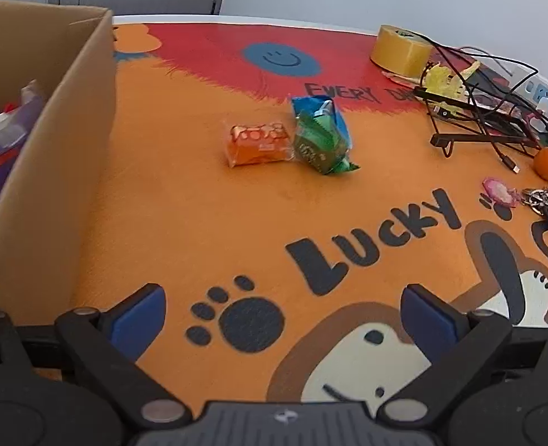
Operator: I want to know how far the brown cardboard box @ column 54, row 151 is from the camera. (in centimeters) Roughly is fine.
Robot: 15 cm
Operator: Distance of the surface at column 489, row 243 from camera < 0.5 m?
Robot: Yep
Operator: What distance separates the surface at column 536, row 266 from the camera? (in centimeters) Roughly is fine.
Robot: 31 cm
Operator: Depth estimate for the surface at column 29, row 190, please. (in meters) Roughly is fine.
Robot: 0.12 m
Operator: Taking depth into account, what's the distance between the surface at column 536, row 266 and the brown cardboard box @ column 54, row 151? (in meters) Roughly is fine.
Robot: 0.36 m
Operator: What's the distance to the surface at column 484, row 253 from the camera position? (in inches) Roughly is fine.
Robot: 12 in
